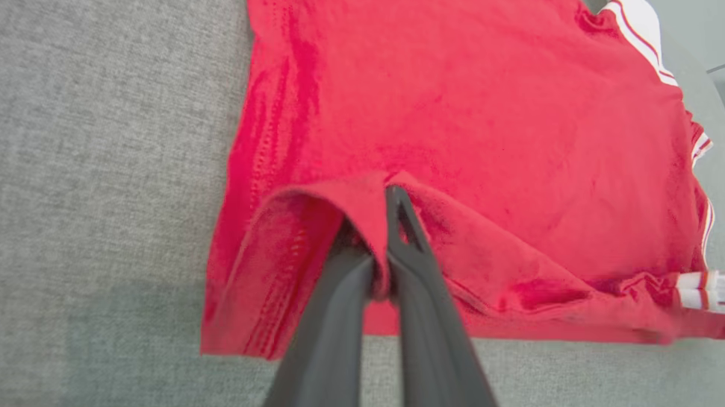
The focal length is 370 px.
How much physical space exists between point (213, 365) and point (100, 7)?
12.1 centimetres

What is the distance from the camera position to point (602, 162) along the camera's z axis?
24.5 centimetres

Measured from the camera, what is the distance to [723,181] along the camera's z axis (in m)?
0.398

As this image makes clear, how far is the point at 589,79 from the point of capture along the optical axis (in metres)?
0.256

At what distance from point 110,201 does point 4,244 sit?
2.7cm

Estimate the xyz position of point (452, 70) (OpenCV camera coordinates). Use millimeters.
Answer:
(47, -71, 187)

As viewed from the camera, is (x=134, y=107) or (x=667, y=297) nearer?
(x=134, y=107)

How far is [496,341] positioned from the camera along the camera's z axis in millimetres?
185

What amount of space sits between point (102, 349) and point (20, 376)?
0.020m

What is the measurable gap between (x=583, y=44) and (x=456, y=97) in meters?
0.147

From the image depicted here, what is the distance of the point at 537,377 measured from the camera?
7.70 inches

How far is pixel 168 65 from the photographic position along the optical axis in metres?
0.119

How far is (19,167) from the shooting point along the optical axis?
9.9 cm

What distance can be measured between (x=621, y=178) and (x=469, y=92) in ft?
0.488

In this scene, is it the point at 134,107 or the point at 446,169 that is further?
the point at 446,169

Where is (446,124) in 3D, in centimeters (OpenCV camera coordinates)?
(4.2, -4.0, 18.0)

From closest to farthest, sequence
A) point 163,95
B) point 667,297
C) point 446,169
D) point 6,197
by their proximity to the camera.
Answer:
1. point 6,197
2. point 163,95
3. point 446,169
4. point 667,297

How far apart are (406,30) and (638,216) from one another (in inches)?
8.62

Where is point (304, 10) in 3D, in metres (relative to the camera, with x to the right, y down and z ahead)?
(-0.024, -0.081, 0.147)

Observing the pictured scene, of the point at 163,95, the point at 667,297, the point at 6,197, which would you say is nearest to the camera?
the point at 6,197

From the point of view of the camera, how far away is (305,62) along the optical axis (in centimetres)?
14.6

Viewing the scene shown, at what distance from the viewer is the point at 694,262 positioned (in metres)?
0.293

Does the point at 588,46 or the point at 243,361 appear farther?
the point at 588,46
